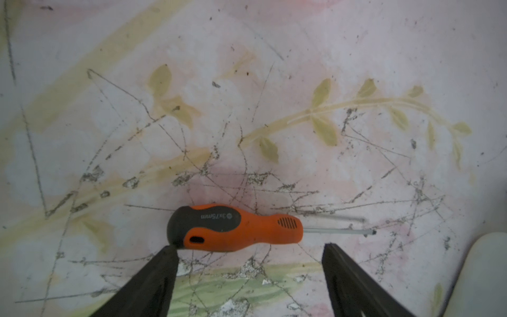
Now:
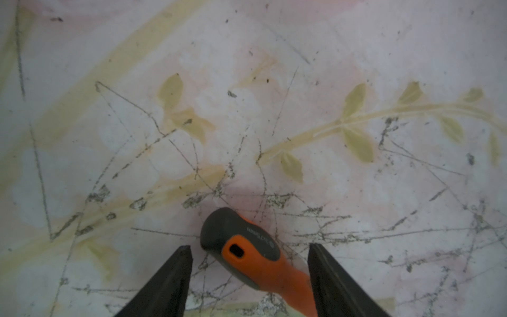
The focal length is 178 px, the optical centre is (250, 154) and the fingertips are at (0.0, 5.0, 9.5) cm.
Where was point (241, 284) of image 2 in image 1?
[225, 253]
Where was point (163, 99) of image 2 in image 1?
[152, 87]
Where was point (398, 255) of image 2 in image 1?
[357, 223]
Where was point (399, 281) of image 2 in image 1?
[358, 244]
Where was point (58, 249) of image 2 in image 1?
[53, 225]
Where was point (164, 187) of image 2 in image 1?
[155, 168]
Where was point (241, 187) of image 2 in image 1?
[225, 167]
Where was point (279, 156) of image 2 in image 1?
[258, 140]
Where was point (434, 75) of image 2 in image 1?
[386, 73]
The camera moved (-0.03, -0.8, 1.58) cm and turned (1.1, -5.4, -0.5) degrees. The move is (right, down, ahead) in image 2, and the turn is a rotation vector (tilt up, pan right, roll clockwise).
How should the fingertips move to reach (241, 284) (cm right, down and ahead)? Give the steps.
Match in image 1: (225, 253)
Lens distortion: small
Without the rotation = (225, 253) rotated by (-1.1, 5.4, 0.5) degrees = (241, 256)
Disparity in y = 256 - 284 = -28 px
Pixels from centre = 256 - 154 = 102 px
Depth = (focal length * move down - pixels from centre * move ahead) / disparity = (178 * (-0.8) - 102 * 1.58) / (-28) = (-142.4 - 161.16) / (-28) = -303.56 / (-28) = 10.8 cm
Right of the camera ~ -0.5 cm
Down from the camera ~ 7.4 cm
From the fingertips = (right, down, depth) - fingertips = (-0.5, 7.4, 10.8) - (0.0, 5.0, 9.5) = (-0.5, 2.4, 1.3) cm
Would the fingertips close on that exact spot? no
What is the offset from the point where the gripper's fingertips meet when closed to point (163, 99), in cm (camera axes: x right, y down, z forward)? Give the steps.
Match in image 1: (152, 87)
Lens distortion: small
Without the rotation = (152, 87) rotated by (-1.1, 5.4, 0.5) degrees = (174, 93)
Disparity in x = 174 - 163 = 11 px
Pixels from centre = 174 - 250 = -76 px
Depth = (focal length * move right - pixels from centre * move ahead) / disparity = (178 * (-0.03) - (-76) * 1.58) / 11 = (-5.34 - (-120.08)) / 11 = 114.74 / 11 = 10.4 cm
Right of the camera = (x - centre x) * depth / focal length = (163 - 250) * 10.4 / 178 = -5.1 cm
Down from the camera = (y - centre y) * depth / focal length = (99 - 154) * 10.4 / 178 = -3.2 cm
From the fingertips = (right, down, depth) - fingertips = (-5.1, -3.2, 10.4) - (0.0, 5.0, 9.5) = (-5.1, -8.2, 0.9) cm
Would the fingertips close on that exact spot? no
